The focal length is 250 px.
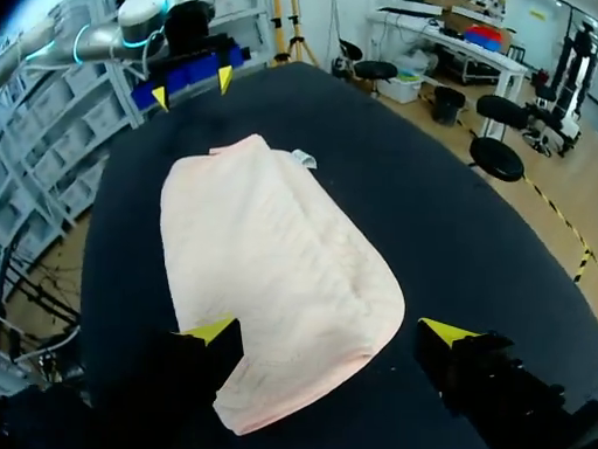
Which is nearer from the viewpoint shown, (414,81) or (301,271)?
(301,271)

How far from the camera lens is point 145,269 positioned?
1.011 ft

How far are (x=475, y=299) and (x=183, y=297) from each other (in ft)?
1.077

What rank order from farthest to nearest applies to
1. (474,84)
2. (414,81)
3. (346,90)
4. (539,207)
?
(474,84) → (414,81) → (539,207) → (346,90)

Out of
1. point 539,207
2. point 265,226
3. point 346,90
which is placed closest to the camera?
point 265,226

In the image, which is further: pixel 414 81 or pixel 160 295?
pixel 414 81

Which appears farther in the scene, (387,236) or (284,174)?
(284,174)

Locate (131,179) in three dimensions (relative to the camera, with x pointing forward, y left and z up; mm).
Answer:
(476, 398, 111)

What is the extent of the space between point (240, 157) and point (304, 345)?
10.83 inches

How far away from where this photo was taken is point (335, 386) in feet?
0.603

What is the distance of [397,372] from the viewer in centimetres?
18.2

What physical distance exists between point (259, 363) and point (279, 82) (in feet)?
2.190

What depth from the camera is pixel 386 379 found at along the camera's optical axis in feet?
0.593

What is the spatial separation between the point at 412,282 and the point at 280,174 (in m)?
0.214

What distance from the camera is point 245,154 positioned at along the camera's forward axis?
1.169 ft

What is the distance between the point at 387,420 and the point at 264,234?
0.767 ft

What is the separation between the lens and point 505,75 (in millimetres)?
796

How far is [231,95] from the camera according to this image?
24.15 inches

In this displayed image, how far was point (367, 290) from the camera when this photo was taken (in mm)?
233

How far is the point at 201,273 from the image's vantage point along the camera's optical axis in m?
0.269

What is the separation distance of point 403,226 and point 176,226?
300 millimetres

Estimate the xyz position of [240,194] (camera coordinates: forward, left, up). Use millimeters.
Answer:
(318, 78, 40)

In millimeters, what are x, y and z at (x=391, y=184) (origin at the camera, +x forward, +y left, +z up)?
(325, -129, 58)
